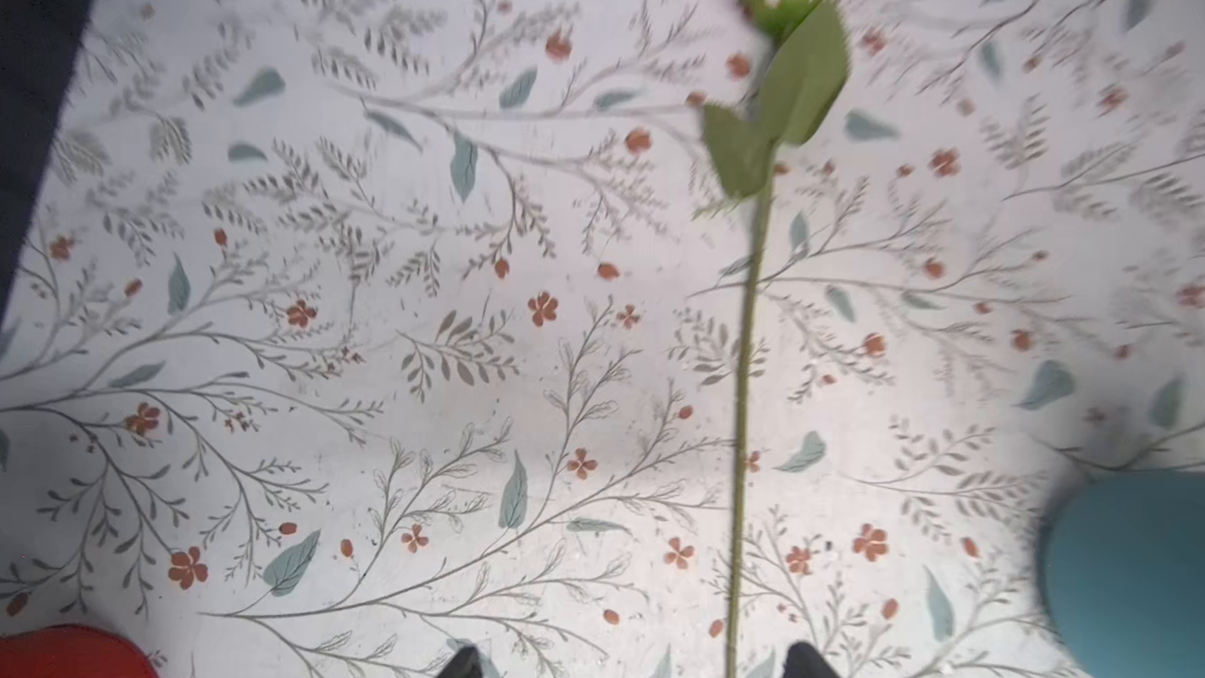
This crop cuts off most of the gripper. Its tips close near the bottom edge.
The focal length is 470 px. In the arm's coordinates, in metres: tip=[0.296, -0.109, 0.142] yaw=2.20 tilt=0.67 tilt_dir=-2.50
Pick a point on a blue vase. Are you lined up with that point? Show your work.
Blue vase: at (1184, 608)
Going straight down, the gripper lands at: (629, 579)
Gap right in the picture ≈ 0.200 m
Gap up in the picture ≈ -0.002 m
Picture right, in the arm's axes = (cos(yaw), sin(yaw)) = (cos(2.20), sin(2.20)) = (-0.589, 0.808)
Picture up, in the arm's axes = (-sin(yaw), cos(yaw)) = (-0.808, -0.589)
Move = gap right × picture right + gap up × picture up = 0.200 × (-0.589, 0.808) + (-0.002) × (-0.808, -0.589) = (-0.116, 0.163) m
New position = tip + move = (0.296, -0.109) + (-0.116, 0.163) = (0.180, 0.054) m
Length of the move = √((-0.116)² + 0.163²) = 0.200 m
Lined up (within 0.02 m)? 0.200 ≥ 0.02, so no
